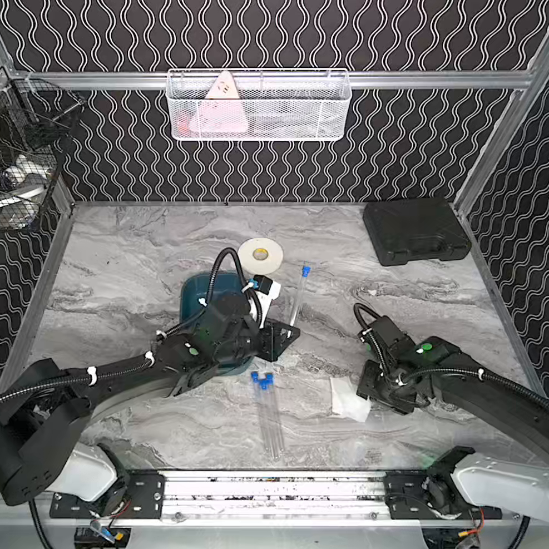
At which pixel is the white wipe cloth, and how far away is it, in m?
(344, 401), 0.849 m
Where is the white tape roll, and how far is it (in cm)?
(257, 256), 110.9 cm
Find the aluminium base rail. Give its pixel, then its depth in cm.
(111, 495), 65.2 cm
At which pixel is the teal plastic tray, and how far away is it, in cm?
(194, 287), 98.6 cm
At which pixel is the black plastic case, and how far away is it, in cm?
(403, 230), 109.8 cm
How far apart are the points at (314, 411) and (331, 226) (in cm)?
52.1
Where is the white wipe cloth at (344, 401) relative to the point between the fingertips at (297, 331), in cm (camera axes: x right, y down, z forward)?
10.2, 15.2, 4.1
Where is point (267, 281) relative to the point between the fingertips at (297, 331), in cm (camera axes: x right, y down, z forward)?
-6.1, -10.2, -5.1
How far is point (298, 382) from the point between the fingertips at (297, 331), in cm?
16.0
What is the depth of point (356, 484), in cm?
77.9
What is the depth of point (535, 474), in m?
0.534
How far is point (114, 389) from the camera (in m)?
0.501
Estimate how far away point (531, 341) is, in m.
0.976
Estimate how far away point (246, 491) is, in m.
0.784
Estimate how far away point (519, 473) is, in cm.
55.4
